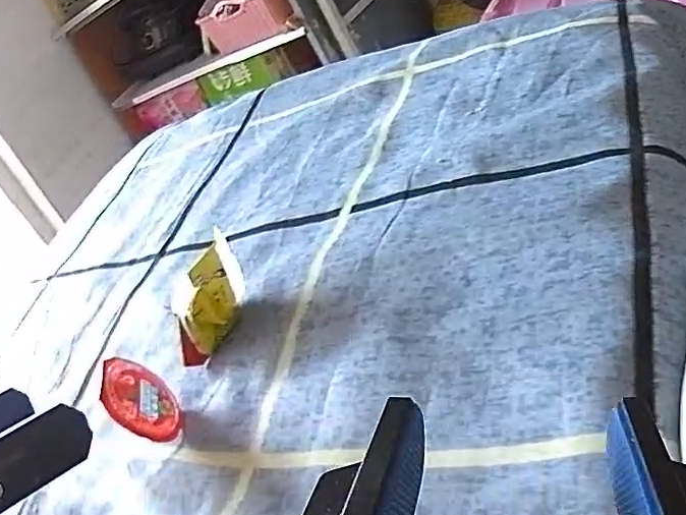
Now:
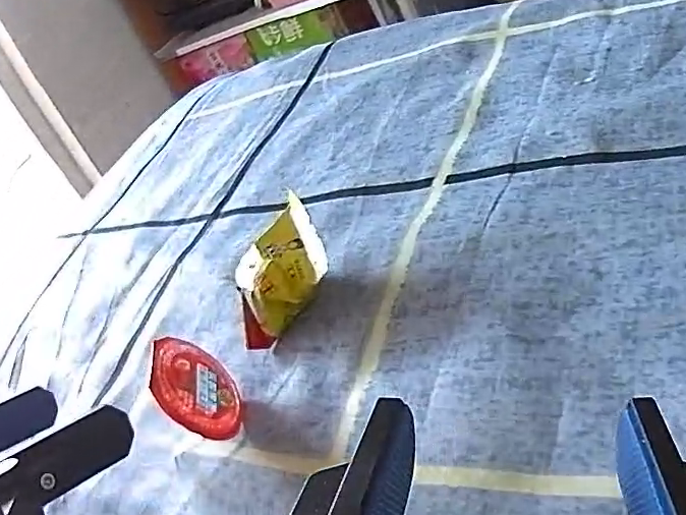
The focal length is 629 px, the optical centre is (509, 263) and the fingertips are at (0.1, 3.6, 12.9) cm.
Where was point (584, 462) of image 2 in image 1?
[447, 439]
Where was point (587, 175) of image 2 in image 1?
[467, 195]
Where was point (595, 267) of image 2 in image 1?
[466, 274]
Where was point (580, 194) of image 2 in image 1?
[458, 213]
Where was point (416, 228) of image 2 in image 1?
[323, 253]
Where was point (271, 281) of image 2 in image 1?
[200, 306]
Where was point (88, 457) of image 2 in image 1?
[41, 462]
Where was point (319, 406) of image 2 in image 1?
[241, 409]
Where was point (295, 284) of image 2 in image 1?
[220, 307]
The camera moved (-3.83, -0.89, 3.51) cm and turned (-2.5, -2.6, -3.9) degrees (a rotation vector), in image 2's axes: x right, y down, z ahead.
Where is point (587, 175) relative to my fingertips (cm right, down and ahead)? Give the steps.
Match in image 1: (467, 195)
Lens distortion: small
With the camera's turn undone = (467, 195) rotated by (2.5, 2.6, 3.9) degrees = (501, 166)
Parallax in x = 501 - 587 = -86 px
Pixels from centre = 501 - 509 = -8 px
Depth = (focal length * move right - pixels from centre * move ahead) / parallax = (629 * (-3.83) - (-8) * 3.51) / (-86) = (-2409.07 - (-28.08)) / (-86) = -2380.99 / (-86) = 27.7 cm
Right of the camera = (x - centre x) * depth / focal length = (587 - 509) * 27.7 / 629 = 3.4 cm
Down from the camera = (y - centre y) * depth / focal length = (175 - 263) * 27.7 / 629 = -3.9 cm
From the fingertips = (right, down, depth) - fingertips = (3.4, -3.9, 27.7) - (0.1, 3.6, 12.9) = (3.3, -7.5, 14.8) cm
Between the fingers? no
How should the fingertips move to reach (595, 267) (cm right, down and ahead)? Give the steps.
Match in image 1: (466, 274)
Lens distortion: small
With the camera's turn undone = (466, 274) rotated by (2.5, 2.6, 3.9) degrees = (495, 245)
Parallax in x = 495 - 595 = -100 px
Pixels from centre = 495 - 509 = -14 px
Depth = (focal length * move right - pixels from centre * move ahead) / parallax = (629 * (-3.83) - (-14) * 3.51) / (-100) = (-2409.07 - (-49.14)) / (-100) = -2359.93 / (-100) = 23.6 cm
Right of the camera = (x - centre x) * depth / focal length = (595 - 509) * 23.6 / 629 = 3.2 cm
Down from the camera = (y - centre y) * depth / focal length = (267 - 263) * 23.6 / 629 = 0.2 cm
From the fingertips = (right, down, depth) - fingertips = (3.2, 0.2, 23.6) - (0.1, 3.6, 12.9) = (3.1, -3.4, 10.7) cm
Between the fingers? no
